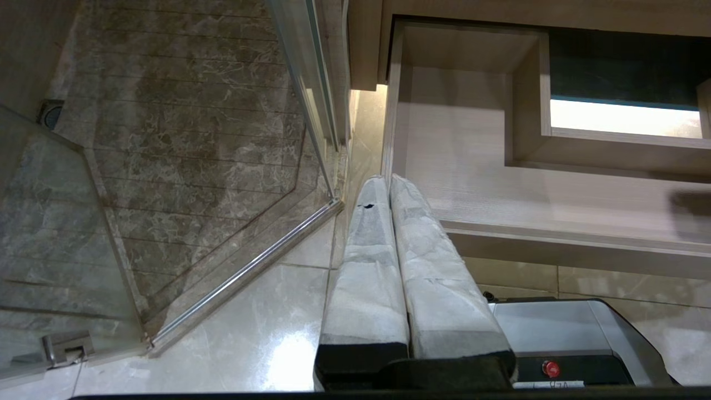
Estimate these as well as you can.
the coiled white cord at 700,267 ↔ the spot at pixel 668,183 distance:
not in the image
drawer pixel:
472,166
